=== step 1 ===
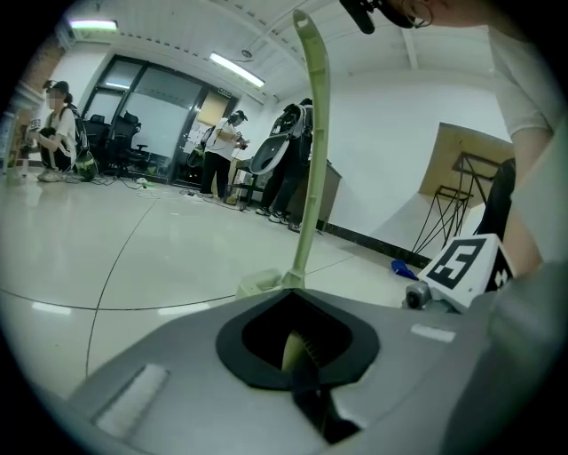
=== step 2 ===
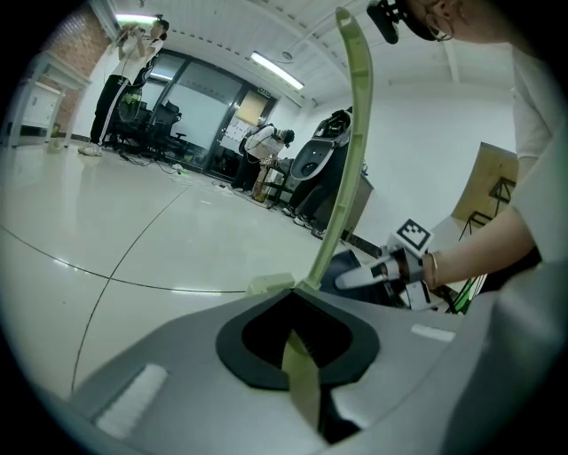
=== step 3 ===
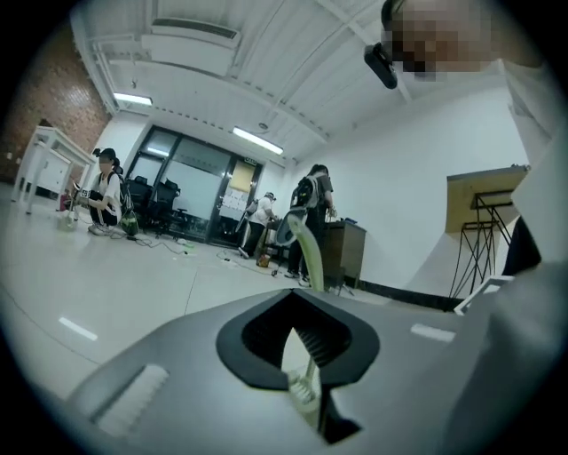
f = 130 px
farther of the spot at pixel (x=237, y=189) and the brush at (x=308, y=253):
The spot at pixel (x=237, y=189).
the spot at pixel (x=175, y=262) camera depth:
0.95 m.
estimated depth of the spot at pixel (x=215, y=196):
3.14 m.
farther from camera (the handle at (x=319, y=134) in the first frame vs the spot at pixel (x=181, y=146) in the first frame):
The spot at pixel (x=181, y=146) in the first frame.
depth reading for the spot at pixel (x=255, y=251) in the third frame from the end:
0.47 m.
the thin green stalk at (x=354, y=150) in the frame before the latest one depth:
0.11 m.
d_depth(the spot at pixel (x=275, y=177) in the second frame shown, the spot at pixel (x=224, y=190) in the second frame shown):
1.59 m.
